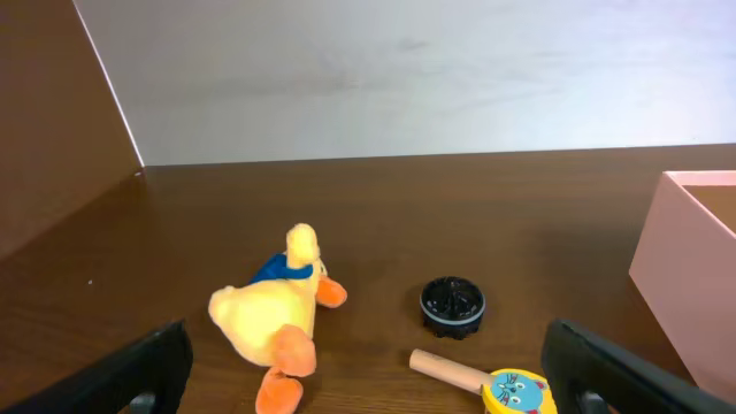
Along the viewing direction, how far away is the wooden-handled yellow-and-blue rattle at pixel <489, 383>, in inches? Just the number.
9.6
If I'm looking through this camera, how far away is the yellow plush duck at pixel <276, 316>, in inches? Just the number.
10.6
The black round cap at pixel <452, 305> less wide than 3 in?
yep
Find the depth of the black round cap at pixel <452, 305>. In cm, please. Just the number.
30.3
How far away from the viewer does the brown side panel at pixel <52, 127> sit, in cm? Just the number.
54.6
